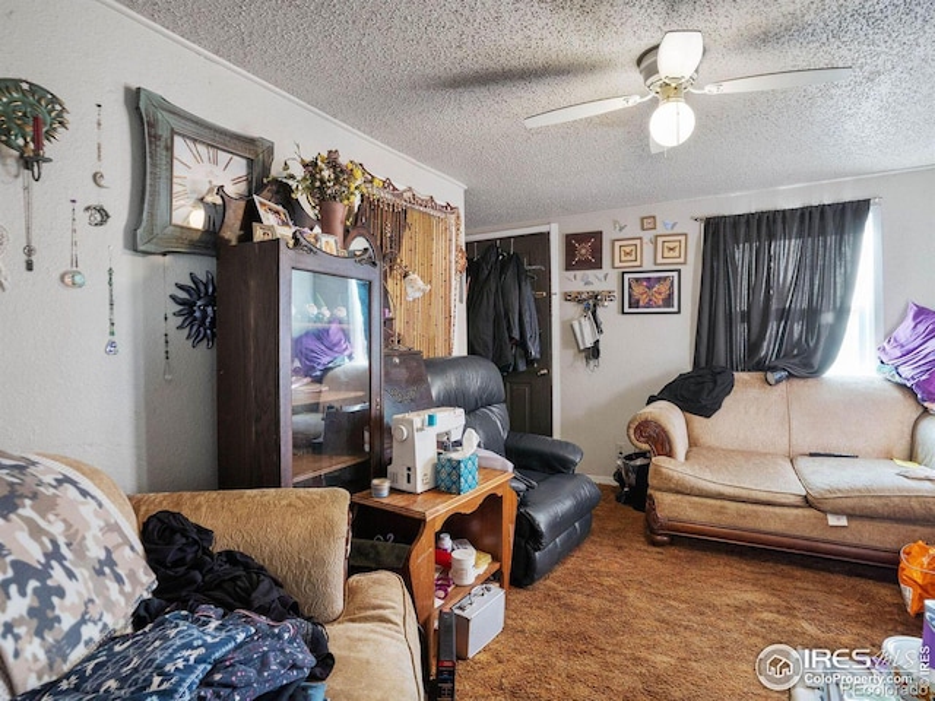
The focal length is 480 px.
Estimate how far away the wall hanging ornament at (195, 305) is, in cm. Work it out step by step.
Opposite edges: (192, 272), (192, 347)
True size ≈ 26.0 cm
Size in pixels = 347 − 272 = 75 px
Distance from the camera = focal length × true size ÷ size in pixels = 480 × 26.0 ÷ 75 = 166.4 cm
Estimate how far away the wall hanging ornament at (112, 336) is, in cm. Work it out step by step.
Opposite edges: (111, 248), (111, 355)
True size ≈ 32.2 cm
Size in pixels = 355 − 248 = 107 px
Distance from the camera = focal length × true size ÷ size in pixels = 480 × 32.2 ÷ 107 = 144.4 cm
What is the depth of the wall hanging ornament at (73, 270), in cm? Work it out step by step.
Opposite edges: (70, 201), (79, 289)
True size ≈ 25.1 cm
Size in pixels = √((79 − 70)² + (289 − 201)²) = 88 px
Distance from the camera = focal length × true size ÷ size in pixels = 480 × 25.1 ÷ 88 = 136.9 cm
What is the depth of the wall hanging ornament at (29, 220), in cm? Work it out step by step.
Opposite edges: (28, 171), (30, 272)
True size ≈ 26.7 cm
Size in pixels = √((30 − 28)² + (272 − 171)²) = 101 px
Distance from the camera = focal length × true size ÷ size in pixels = 480 × 26.7 ÷ 101 = 126.9 cm
